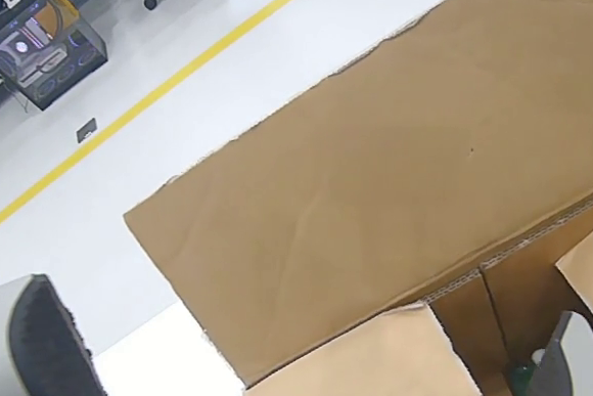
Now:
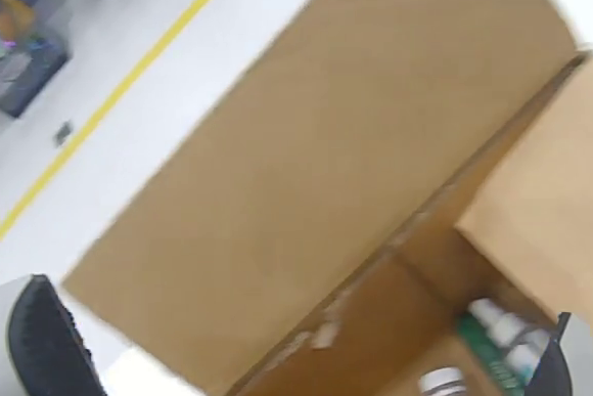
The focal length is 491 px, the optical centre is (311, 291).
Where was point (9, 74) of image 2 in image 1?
[43, 64]
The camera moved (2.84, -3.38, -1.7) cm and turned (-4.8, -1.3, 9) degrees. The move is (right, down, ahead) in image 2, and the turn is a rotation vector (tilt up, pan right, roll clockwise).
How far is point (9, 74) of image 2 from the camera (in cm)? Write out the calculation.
In image 1: (43, 64)
Lens distortion: too large to triangulate
Depth ≈ 235.3 cm
